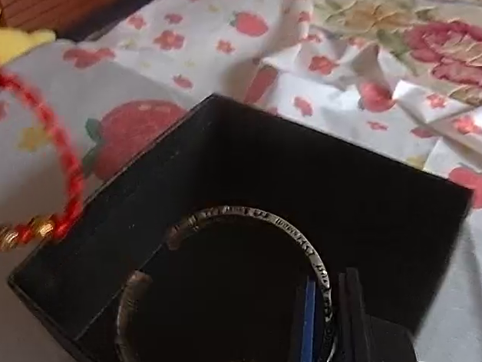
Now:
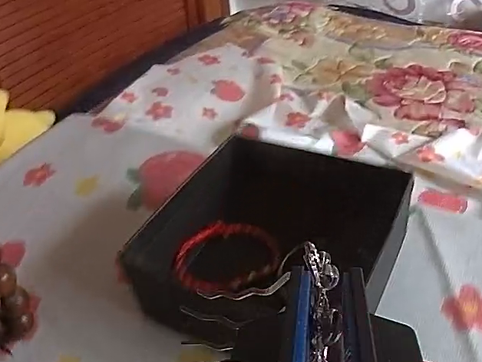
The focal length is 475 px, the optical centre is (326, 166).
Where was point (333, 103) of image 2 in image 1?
[365, 51]
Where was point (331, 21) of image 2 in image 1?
out of view
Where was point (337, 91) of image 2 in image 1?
[371, 39]
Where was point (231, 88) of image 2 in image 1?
[253, 21]
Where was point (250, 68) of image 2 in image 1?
[278, 2]
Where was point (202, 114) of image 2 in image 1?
[217, 47]
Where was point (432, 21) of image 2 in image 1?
out of view
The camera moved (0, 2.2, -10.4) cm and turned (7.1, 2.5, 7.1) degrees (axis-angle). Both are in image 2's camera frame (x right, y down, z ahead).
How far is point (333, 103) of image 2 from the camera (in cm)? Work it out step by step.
In image 1: (365, 51)
Lens distortion: small
Corrected for the turn = (365, 51) rotated by (-7.1, -2.5, -7.1) degrees = (333, 109)
Parallax in y = 109 - 103 = 6 px, too small to triangulate
Depth ≈ 101.7 cm
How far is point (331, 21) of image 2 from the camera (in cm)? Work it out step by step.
In image 1: out of view, so can't triangulate
Depth ≈ 139.7 cm
